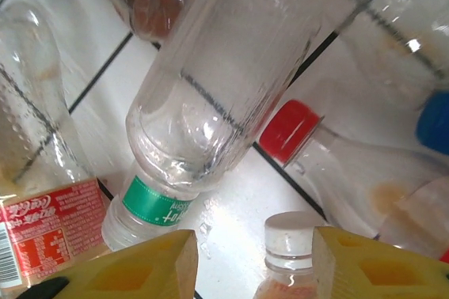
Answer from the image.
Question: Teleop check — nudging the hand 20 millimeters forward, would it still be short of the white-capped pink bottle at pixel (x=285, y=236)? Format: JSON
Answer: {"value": true}

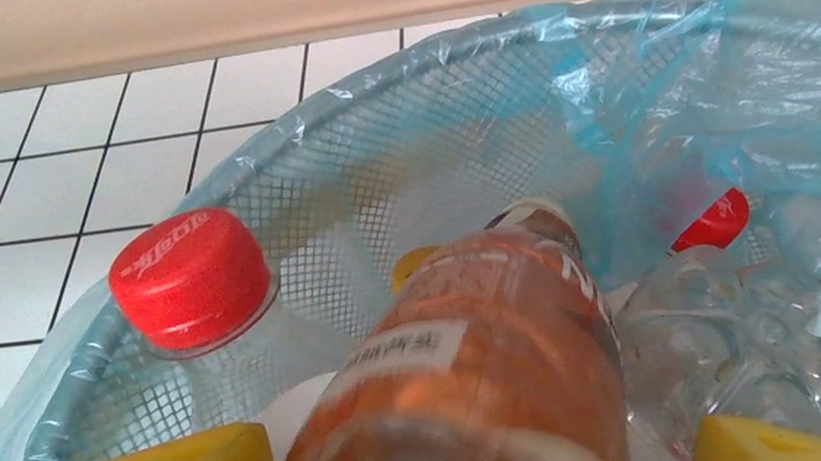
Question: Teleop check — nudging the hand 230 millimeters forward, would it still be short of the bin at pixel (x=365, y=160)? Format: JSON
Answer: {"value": false}

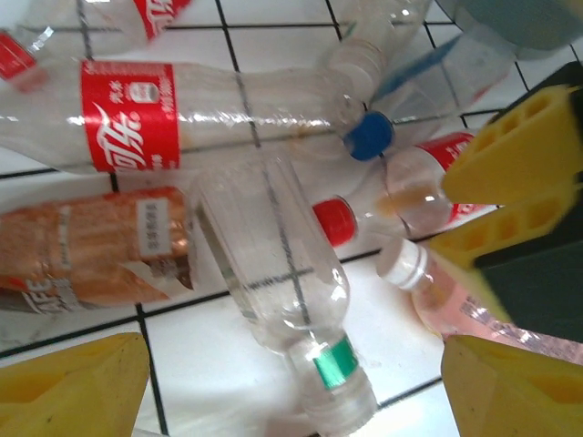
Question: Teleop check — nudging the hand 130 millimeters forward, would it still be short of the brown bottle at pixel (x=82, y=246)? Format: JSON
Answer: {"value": false}

